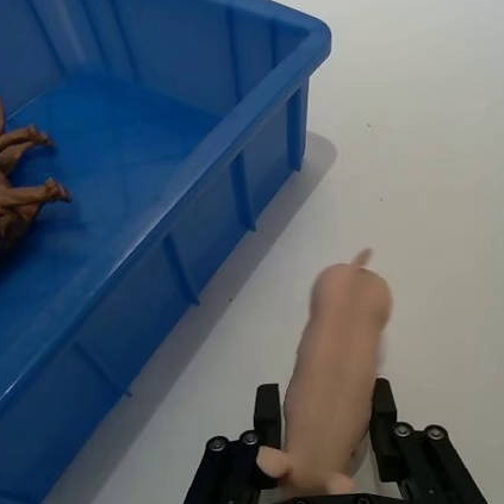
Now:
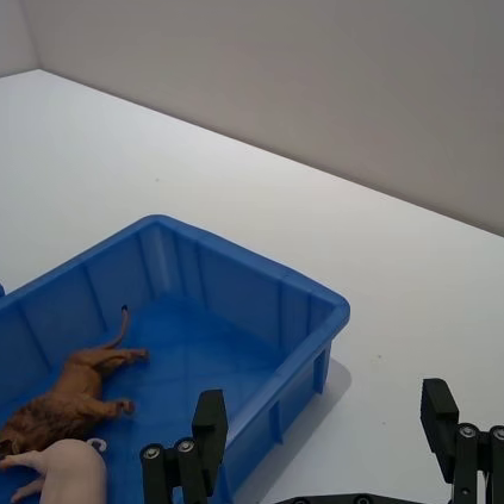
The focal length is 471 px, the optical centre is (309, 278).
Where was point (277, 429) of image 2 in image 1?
[245, 210]
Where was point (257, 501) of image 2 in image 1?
[230, 298]
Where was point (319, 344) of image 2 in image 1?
[291, 79]
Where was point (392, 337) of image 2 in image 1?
[384, 103]
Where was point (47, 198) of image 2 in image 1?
out of view
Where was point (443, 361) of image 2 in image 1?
[450, 127]
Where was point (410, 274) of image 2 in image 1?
[401, 30]
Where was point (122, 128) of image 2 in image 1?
out of view
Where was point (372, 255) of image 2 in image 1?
[351, 11]
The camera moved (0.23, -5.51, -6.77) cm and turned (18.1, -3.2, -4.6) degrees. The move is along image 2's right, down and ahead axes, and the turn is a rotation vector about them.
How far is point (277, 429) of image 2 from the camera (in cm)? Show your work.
In image 1: (245, 210)
Lens distortion: small
Without the rotation = (245, 210) rotated by (-18.1, 3.2, 4.6) degrees = (271, 356)
Disparity in y = 356 - 429 = -73 px
Pixels from centre = 356 - 278 = 78 px
Depth = (focal length · move down - pixels from centre · move ahead) / disparity = (471 · (-5.51) - 78 · (-6.77)) / (-73) = (-2595.21 - (-528.06)) / (-73) = -2067.15 / (-73) = 28.3 cm
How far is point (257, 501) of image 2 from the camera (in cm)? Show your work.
In image 1: (230, 298)
Lens distortion: small
Without the rotation = (230, 298) rotated by (-18.1, 3.2, 4.6) degrees = (245, 447)
Disparity in y = 447 - 501 = -54 px
Pixels from centre = 447 - 278 = 169 px
Depth = (focal length · move down - pixels from centre · move ahead) / disparity = (471 · (-5.51) - 169 · (-6.77)) / (-54) = (-2595.21 - (-1144.13)) / (-54) = -1451.08 / (-54) = 26.9 cm
